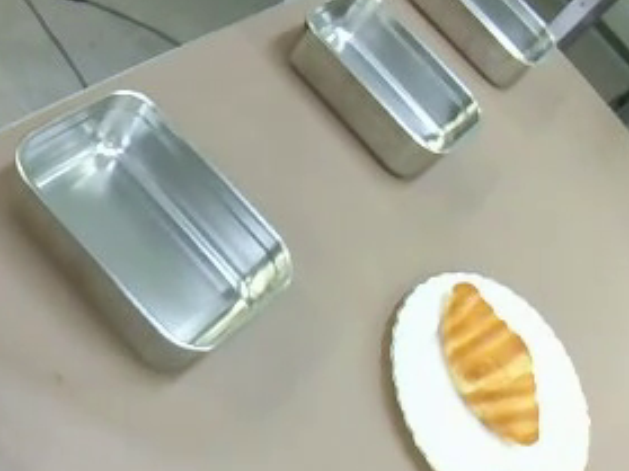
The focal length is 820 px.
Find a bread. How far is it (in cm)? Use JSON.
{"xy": [488, 361], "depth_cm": 64.4}
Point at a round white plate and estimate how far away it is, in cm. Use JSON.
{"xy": [413, 397], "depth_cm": 62.7}
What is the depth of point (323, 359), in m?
0.623
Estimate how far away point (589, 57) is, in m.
2.852
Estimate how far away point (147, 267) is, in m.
0.585
